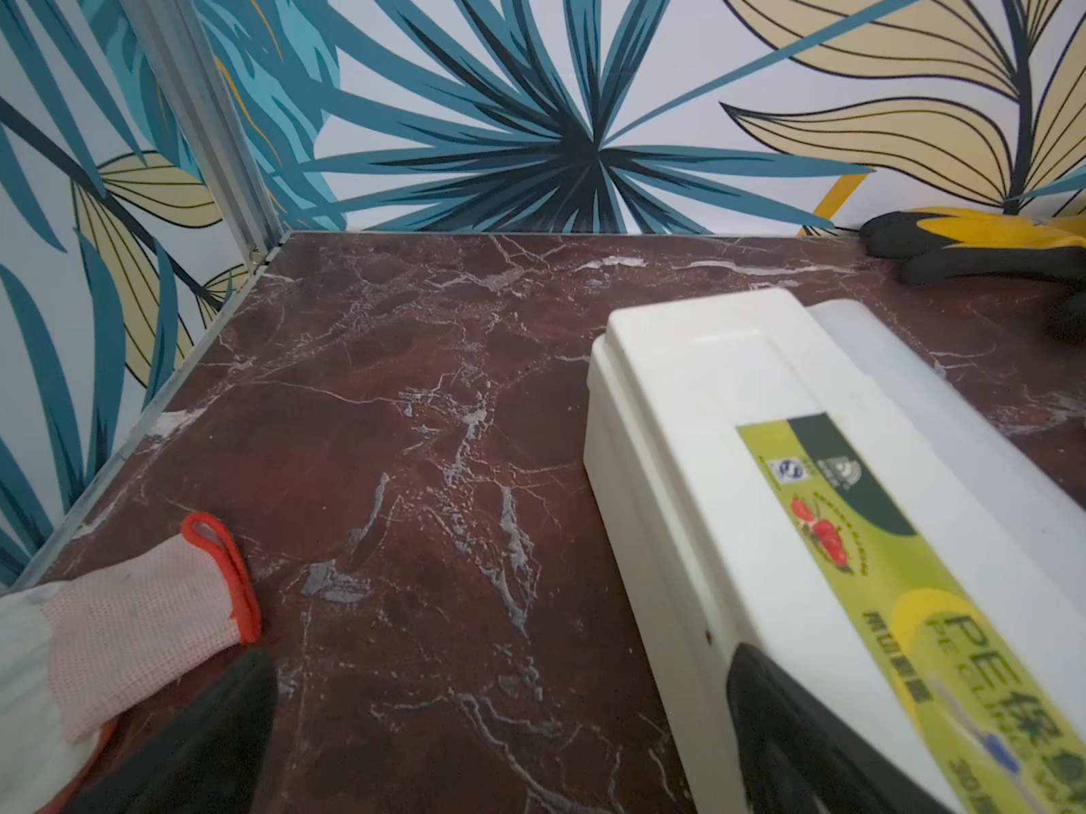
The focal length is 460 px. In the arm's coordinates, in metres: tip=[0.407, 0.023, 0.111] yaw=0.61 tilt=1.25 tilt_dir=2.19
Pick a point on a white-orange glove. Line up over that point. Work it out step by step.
White-orange glove: at (59, 650)
Going straight down, the gripper lands at: (500, 757)
Offset right in the image ≈ -0.176 m
Offset up in the image ≈ 0.031 m
Image right, in the arm's axes = (cos(yaw), sin(yaw)) = (cos(0.61), sin(0.61)) = (0.820, 0.573)
Image up, in the arm's axes = (-sin(yaw), cos(yaw)) = (-0.573, 0.820)
Move = offset right × image right + offset up × image up = -0.176 × (0.820, 0.573) + 0.031 × (-0.573, 0.820) = (-0.162, -0.075) m
New position = tip + move = (0.407, 0.023) + (-0.162, -0.075) = (0.245, -0.052) m
Distance to move = √((-0.162)² + (-0.075)²) = 0.179 m
Lined up before the move (within 0.02 m)? 0.179 ≥ 0.02, so no
